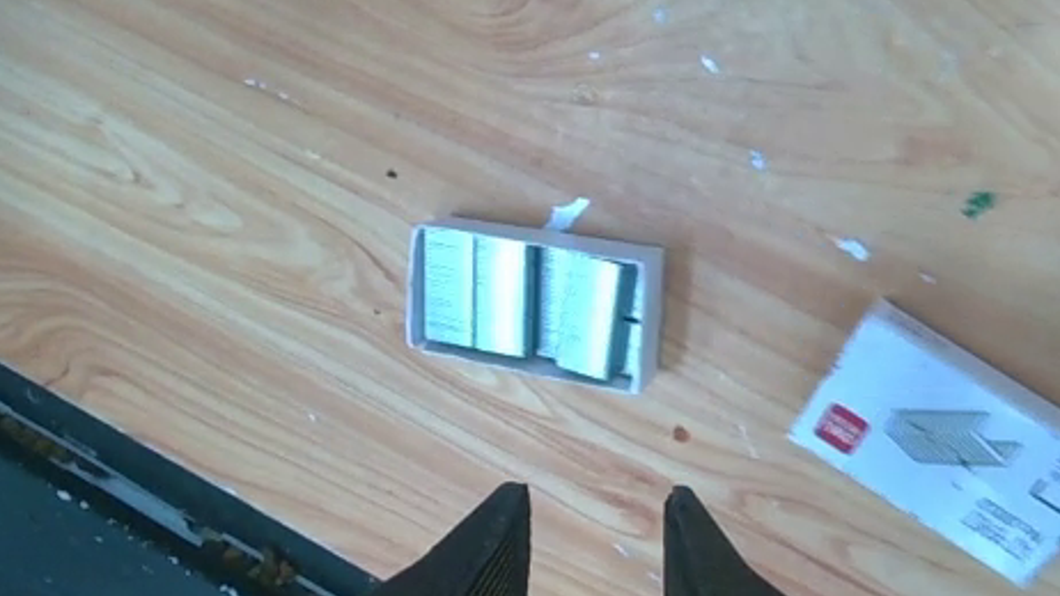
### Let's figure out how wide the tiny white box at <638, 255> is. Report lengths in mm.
32

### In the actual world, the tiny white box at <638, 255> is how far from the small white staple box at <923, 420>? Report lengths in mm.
66

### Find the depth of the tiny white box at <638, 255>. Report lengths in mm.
205

